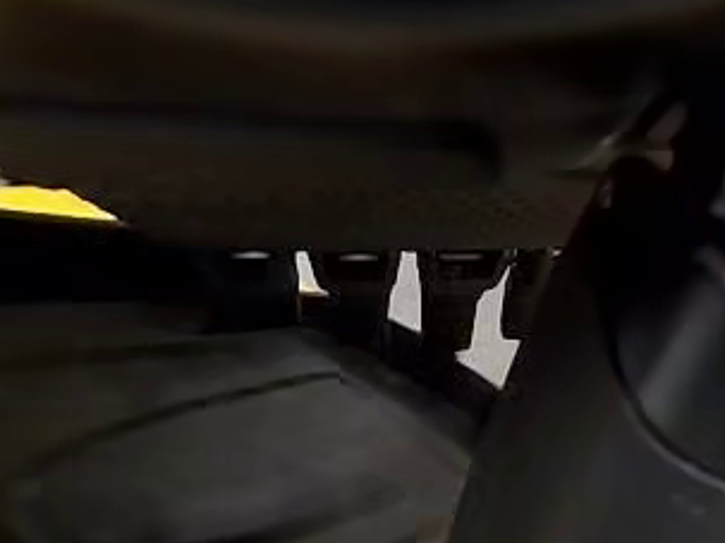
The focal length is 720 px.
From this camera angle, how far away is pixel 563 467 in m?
0.06

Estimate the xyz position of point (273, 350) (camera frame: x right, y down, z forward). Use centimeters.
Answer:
(-2.5, 2.3, 20.3)

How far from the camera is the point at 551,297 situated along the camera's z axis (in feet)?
0.21

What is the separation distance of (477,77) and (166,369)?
13.3 centimetres

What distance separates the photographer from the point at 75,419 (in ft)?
0.47

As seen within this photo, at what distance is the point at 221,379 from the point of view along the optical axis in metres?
0.18

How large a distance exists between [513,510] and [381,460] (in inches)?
4.53

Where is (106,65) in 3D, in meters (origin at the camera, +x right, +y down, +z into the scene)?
(-0.019, -0.015, 0.059)

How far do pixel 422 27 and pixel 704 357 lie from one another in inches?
1.17

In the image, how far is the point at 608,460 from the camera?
2.07 inches

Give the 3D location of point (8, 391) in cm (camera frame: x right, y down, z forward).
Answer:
(-6.8, 2.4, 14.4)

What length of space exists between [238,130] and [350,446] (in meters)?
0.12

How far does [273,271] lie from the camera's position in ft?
0.65

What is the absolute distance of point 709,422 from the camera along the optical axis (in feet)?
0.16

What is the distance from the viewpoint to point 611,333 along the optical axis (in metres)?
0.05

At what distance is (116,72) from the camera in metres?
0.06

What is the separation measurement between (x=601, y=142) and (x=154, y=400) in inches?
4.84

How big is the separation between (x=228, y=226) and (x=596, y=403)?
0.05m
